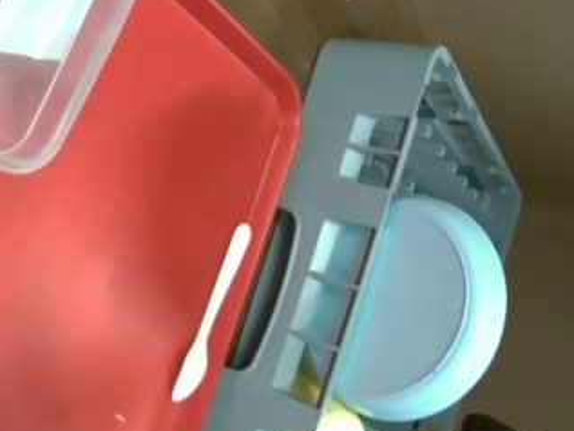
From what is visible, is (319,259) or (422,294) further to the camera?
(319,259)

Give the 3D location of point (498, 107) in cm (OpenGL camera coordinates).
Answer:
(26.9, 13.9, -83.2)

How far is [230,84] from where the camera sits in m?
0.453

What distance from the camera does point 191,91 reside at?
0.417 m

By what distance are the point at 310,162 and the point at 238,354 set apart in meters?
0.182

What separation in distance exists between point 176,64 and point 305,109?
0.179m

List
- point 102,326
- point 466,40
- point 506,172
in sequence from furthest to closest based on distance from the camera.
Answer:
point 506,172
point 466,40
point 102,326

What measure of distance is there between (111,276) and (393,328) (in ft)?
0.723

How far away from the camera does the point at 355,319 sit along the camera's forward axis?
492 mm

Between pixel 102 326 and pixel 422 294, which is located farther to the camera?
pixel 422 294

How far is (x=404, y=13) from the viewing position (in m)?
0.682

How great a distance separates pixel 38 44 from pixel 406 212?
13.15 inches

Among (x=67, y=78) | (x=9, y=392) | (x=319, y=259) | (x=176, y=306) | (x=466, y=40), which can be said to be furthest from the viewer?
(x=466, y=40)

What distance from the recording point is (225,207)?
47.7 centimetres

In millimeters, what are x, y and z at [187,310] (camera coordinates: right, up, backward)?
(-80, -76, -461)

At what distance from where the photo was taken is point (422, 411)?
0.459 metres

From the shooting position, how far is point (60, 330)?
354 millimetres

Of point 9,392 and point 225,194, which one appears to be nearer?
point 9,392

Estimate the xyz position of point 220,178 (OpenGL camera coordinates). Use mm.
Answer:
(-54, 29, -464)

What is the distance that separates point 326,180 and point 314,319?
0.121 metres

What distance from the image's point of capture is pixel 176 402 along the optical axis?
47.4 centimetres

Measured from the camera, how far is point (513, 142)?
90.7 cm

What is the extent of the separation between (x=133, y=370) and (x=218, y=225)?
133 mm
